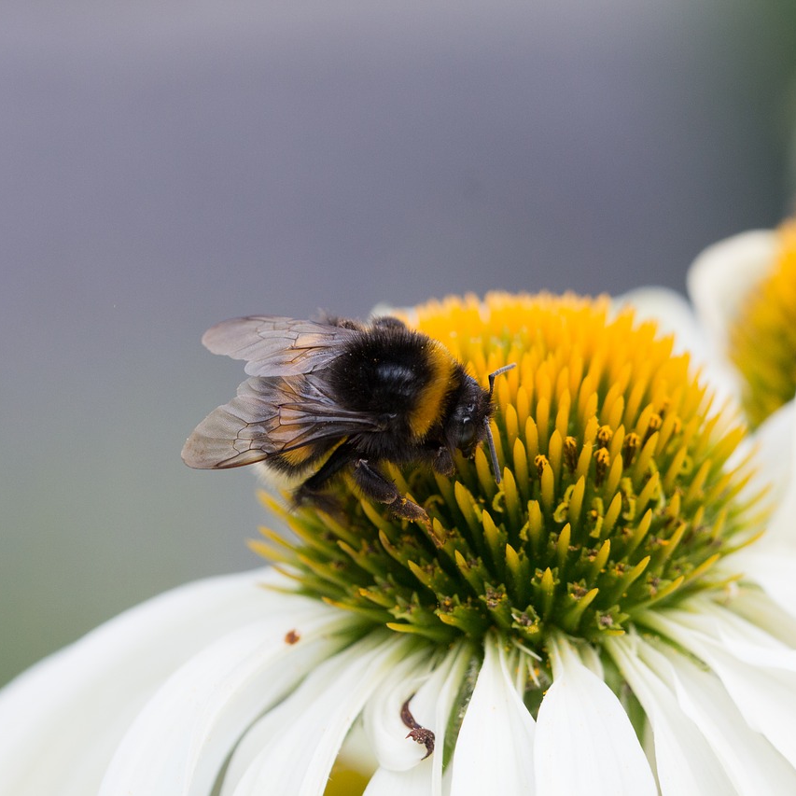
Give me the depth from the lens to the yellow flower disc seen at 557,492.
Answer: Around 10.8cm.
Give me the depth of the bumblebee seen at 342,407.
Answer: Around 10.4cm.
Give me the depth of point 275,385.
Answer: Around 10.6cm.
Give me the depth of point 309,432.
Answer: Around 10.3cm.
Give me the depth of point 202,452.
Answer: Around 10.2cm.
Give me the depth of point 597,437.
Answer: Around 10.9cm.
